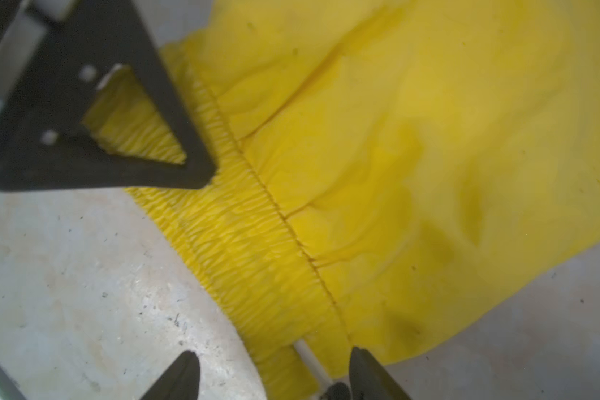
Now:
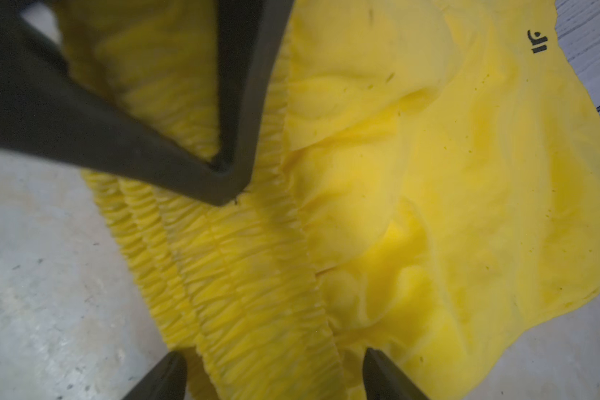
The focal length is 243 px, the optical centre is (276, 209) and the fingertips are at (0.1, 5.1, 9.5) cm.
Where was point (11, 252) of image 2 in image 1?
[101, 231]
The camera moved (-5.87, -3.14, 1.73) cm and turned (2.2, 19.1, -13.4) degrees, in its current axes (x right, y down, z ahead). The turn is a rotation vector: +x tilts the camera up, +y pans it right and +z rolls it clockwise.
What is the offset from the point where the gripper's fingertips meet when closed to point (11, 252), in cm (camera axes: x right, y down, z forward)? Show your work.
In image 1: (101, 231)
Lens distortion: small
Corrected for the turn = (101, 231) rotated by (-2.2, -19.1, 13.4) degrees = (-71, 181)
Shift in x = -71 - 11 = -82 px
Pixels from centre = -71 - 276 = -347 px
Depth = (focal length · move right - pixels from centre · move ahead) / shift = (243 · (-5.87) - (-347) · 1.73) / (-82) = (-1426.41 - (-600.31)) / (-82) = -826.1 / (-82) = 10.1 cm
Right of the camera ≈ -11.1 cm
Down from the camera ≈ 1.6 cm
From the fingertips = (right, down, depth) - fingertips = (-11.1, 1.6, 10.1) - (0.1, 5.1, 9.5) = (-11.2, -3.5, 0.6) cm
Would the fingertips close on that exact spot? no
